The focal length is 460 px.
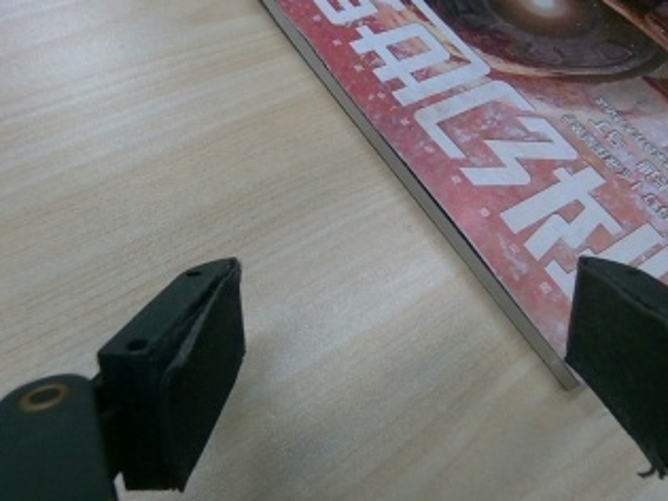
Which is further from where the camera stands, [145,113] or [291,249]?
[145,113]

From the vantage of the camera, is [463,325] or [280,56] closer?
[463,325]

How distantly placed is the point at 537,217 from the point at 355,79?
2.99 inches

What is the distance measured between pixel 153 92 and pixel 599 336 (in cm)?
14.8

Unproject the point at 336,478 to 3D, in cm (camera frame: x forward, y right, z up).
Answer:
(10.3, 0.1, -5.1)

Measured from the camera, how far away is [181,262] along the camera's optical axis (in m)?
0.127

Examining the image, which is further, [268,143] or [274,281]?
[268,143]

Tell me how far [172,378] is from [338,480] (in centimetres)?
5.6

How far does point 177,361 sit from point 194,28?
14.5cm

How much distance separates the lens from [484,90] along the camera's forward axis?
0.159 metres

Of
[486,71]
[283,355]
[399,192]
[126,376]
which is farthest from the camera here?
[486,71]

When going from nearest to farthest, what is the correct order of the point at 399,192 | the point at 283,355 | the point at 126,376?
the point at 126,376, the point at 283,355, the point at 399,192

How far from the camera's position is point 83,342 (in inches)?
4.54

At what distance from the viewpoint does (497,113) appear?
0.154m

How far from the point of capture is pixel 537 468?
10.6 centimetres

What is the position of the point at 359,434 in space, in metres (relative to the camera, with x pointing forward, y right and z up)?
(0.108, 0.006, -0.043)

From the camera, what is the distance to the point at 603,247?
13.1 cm

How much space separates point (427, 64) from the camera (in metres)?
0.164

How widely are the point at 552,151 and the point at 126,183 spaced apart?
134 millimetres

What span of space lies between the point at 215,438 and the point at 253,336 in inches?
0.98

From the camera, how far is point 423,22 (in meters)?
0.175

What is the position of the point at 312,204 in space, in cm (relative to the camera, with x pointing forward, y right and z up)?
(13.8, -0.6, 1.4)

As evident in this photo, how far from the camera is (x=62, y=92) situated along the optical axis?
15.3 cm
